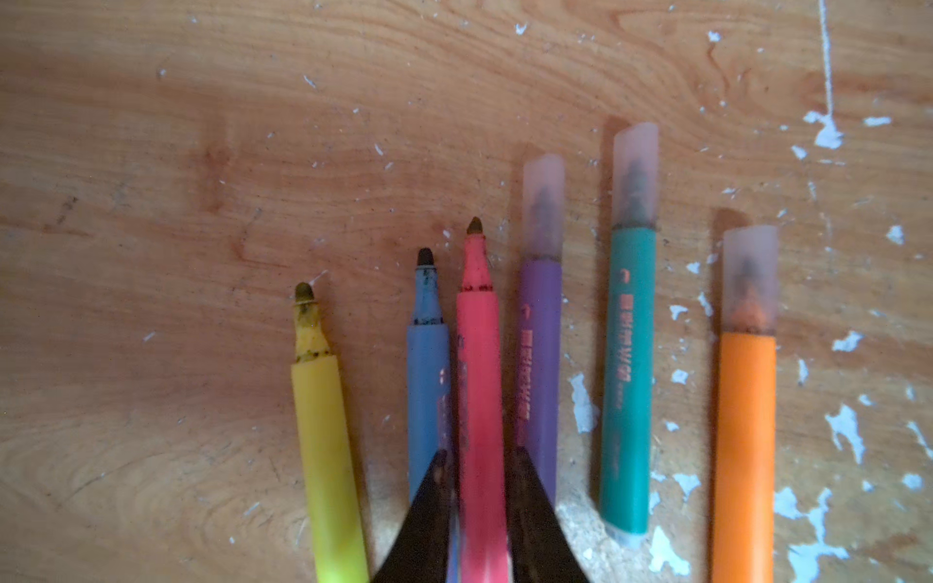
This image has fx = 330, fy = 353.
Q1. Splitting the image down the middle and listing items per half, on which half's list, left or right, does the teal-green marker pen at (630, 326) appear?
A1. Right

Q2. If a visual-servo error is the purple marker pen at (542, 199)'s pixel position minus the translucent tube cap at (750, 246)'s, does the x part of that error point right or left?
A2. Left

Q3. Reading the image from its left edge, does the translucent tube cap at (750, 246) come later than the purple marker pen at (542, 199)?
A3. Yes

Q4. Which side of the image centre is crowded by the teal-green marker pen at (630, 326), right or left?
A4. Right

